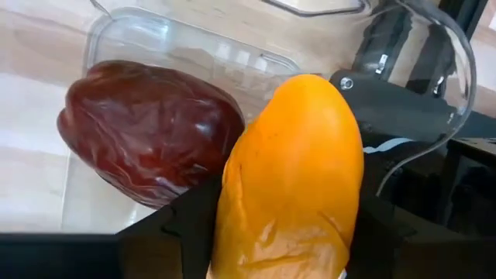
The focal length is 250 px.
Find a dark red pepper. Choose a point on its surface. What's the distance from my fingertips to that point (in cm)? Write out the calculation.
Where the fingertips would meet: at (273, 183), depth ≈ 10.9 cm
Dark red pepper: at (147, 127), depth ≈ 10.3 cm
Forward = object depth - fingertip depth = 10.3 - 10.9 = -0.6 cm
Right of the fingertips ≈ -5.2 cm
Down from the fingertips ≈ -2.4 cm
Distance = √(forward² + right² + down²) = √((-0.6)² + (-5.2)² + (-2.4)²) = 5.8 cm
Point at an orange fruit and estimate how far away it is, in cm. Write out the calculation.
Location: (298, 186)
Edge pixels: (224, 171), (359, 191)
Size in pixels = √((359 - 224)² + (191 - 171)²) = 136 px
Physical size ≈ 4.3 cm
Distance = focal length · physical size / size in pixels = 250 · 4.3 / 136 = 7.9 cm
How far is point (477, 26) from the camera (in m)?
0.185
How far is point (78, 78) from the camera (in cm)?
15.2
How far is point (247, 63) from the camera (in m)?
0.172
